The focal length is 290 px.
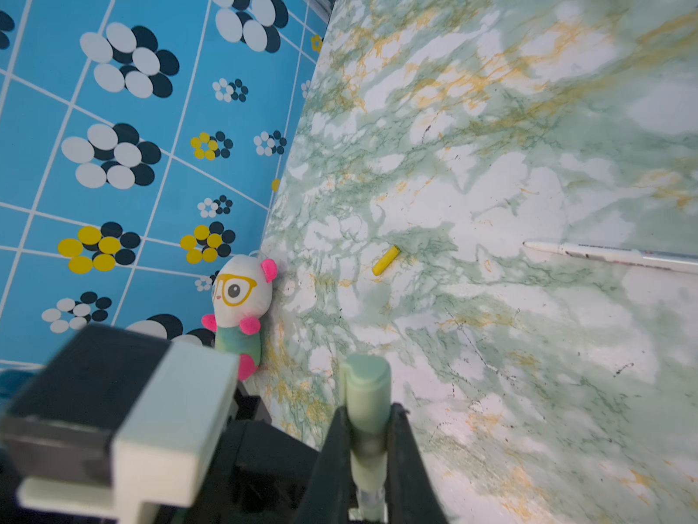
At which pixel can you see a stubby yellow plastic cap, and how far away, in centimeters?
[386, 260], 34.8 centimeters

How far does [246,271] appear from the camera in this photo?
475mm

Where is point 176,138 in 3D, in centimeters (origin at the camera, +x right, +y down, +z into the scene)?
(-29.4, -19.8, 50.3)

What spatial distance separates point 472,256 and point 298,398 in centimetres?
30.1

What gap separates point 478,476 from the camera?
9.75 inches

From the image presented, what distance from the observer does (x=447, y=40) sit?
13.93 inches

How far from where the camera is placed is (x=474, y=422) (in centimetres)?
25.8

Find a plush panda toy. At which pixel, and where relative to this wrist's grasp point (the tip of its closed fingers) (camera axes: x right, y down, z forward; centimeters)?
(241,299), offset (-17.1, 0.6, 36.8)

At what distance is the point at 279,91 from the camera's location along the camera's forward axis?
0.593 metres

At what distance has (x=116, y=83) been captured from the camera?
1.437 feet

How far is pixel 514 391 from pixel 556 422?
3.2 centimetres

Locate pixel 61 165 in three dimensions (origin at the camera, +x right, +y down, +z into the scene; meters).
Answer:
(-0.409, -0.128, 0.424)

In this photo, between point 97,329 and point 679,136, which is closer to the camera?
point 97,329

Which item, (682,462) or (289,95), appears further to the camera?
(289,95)

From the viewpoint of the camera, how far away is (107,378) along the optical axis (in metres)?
0.078

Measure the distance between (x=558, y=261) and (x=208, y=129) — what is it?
564mm

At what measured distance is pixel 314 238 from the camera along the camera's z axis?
46.4 centimetres

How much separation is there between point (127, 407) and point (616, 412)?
10.84 inches

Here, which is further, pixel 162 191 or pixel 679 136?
pixel 162 191
